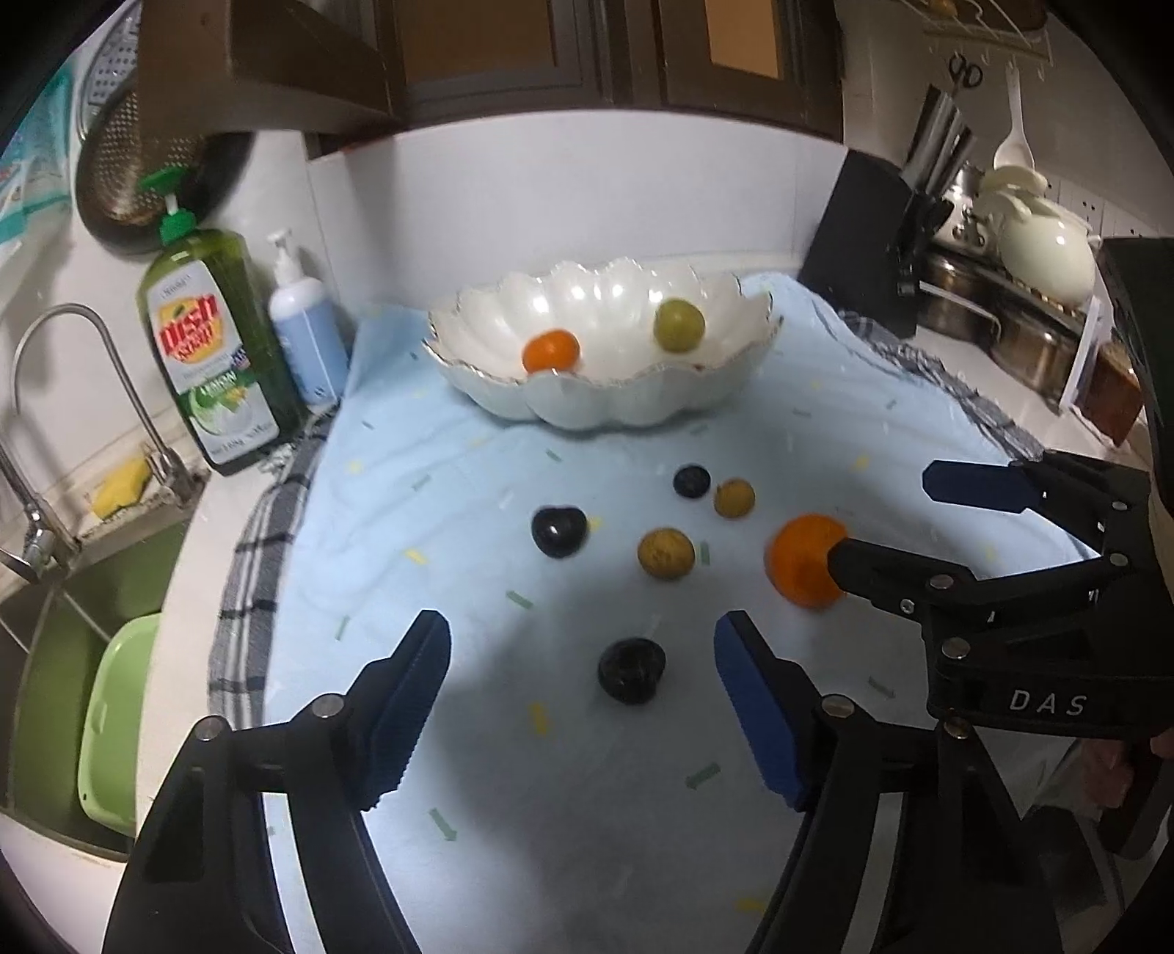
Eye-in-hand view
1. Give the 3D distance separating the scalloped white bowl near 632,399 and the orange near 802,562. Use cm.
approximately 13.4 cm
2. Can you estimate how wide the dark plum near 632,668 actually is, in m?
approximately 0.026 m
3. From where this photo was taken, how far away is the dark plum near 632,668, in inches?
approximately 6.6 in
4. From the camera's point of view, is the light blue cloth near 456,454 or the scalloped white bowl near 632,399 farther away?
the light blue cloth
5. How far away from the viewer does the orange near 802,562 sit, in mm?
approximately 187 mm
